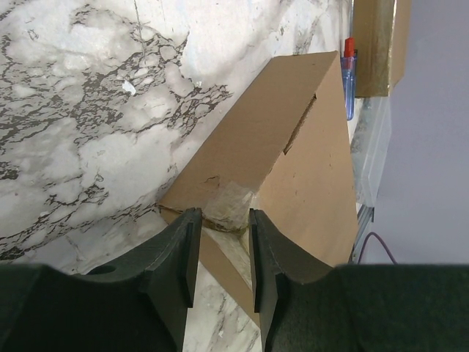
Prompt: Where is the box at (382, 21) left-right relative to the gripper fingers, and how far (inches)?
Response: right 8.6

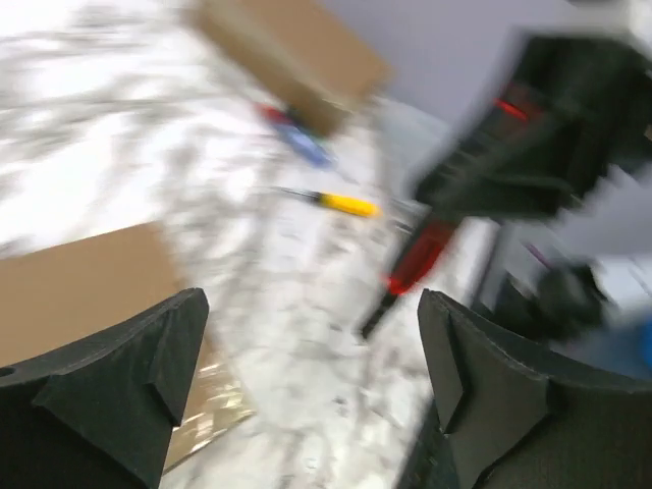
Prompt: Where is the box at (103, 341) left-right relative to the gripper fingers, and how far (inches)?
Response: left 1.8

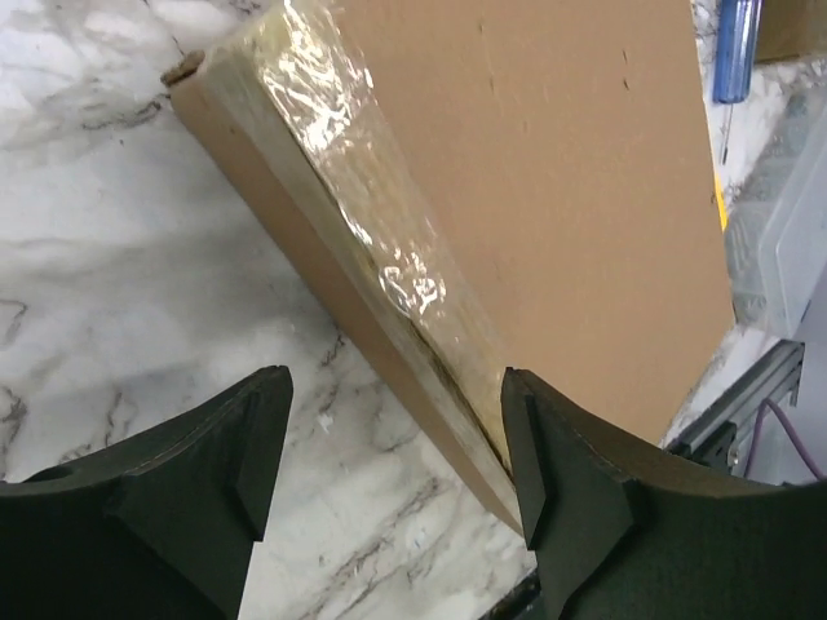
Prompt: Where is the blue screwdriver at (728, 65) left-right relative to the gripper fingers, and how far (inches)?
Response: right 8.9

